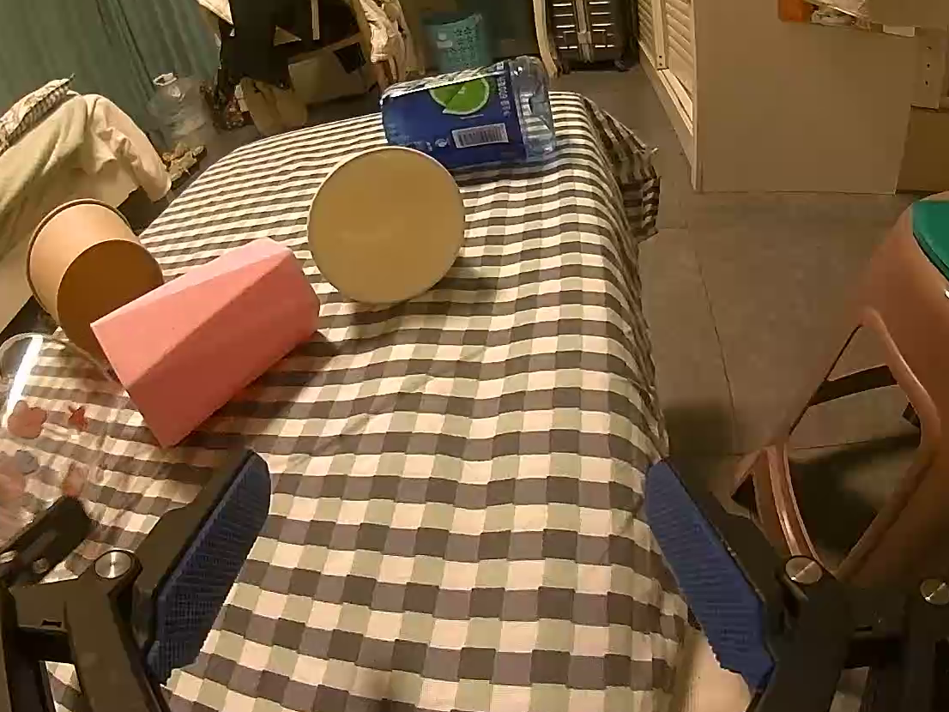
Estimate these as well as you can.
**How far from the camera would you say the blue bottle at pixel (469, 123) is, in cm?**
I'd say 31.5 centimetres.

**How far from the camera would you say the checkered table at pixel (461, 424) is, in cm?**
I'd say 18.4 centimetres.

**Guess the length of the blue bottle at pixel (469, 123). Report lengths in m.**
Looks like 0.109 metres.

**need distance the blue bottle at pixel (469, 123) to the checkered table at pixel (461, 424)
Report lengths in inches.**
Somewhere around 8.0 inches.

